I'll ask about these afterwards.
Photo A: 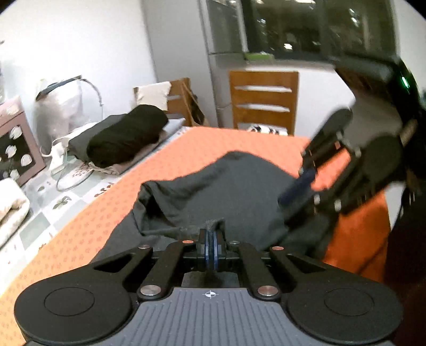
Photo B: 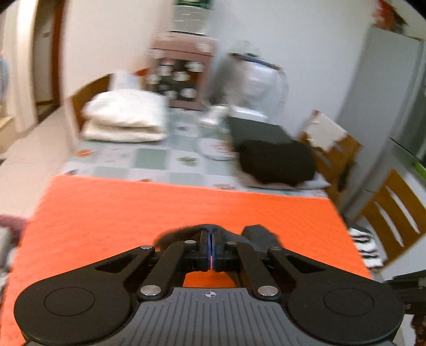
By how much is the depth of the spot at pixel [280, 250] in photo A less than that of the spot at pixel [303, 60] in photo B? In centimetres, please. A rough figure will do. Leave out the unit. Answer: 86
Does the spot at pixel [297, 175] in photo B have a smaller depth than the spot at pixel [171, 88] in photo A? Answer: Yes.
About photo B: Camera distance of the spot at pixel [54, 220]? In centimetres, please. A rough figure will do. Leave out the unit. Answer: 31
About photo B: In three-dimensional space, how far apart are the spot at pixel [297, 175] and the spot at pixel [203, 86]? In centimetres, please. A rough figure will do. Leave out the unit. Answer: 58
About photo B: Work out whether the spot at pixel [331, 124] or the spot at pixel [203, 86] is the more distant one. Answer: spot at pixel [331, 124]
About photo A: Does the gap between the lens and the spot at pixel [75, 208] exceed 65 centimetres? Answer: No.
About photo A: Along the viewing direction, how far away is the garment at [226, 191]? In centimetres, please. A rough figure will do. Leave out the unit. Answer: 32
